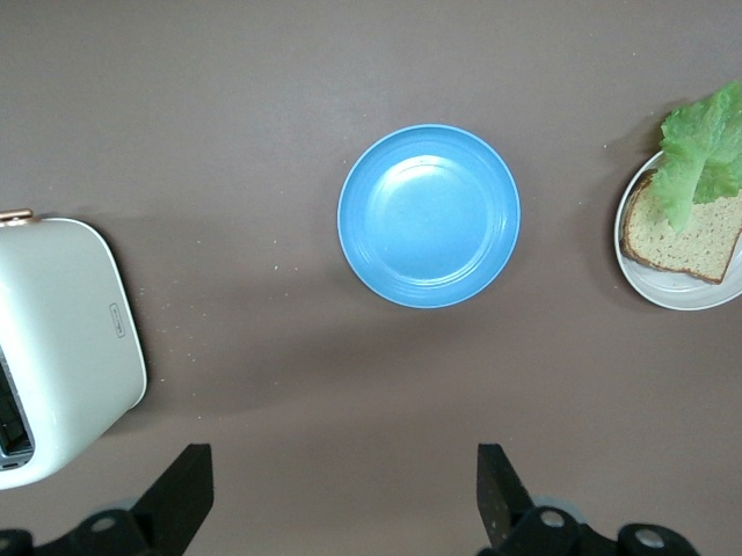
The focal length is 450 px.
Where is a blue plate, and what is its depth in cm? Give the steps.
Pixel: (429, 209)
Endpoints: (337, 216), (519, 216)
Span in pixels = 519 - 337 = 182 px
Real span ≈ 19.8 cm
Distance from the camera = focal length * real span / span in pixels = 450 * 19.8 / 182 = 49.0 cm
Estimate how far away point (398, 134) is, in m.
0.47
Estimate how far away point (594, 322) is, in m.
0.54
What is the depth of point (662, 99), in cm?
49.0
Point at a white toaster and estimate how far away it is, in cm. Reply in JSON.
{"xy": [73, 375], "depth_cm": 39.9}
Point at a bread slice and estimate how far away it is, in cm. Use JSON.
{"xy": [699, 251], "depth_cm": 50.6}
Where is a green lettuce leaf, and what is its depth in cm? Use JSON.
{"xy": [699, 170], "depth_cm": 46.8}
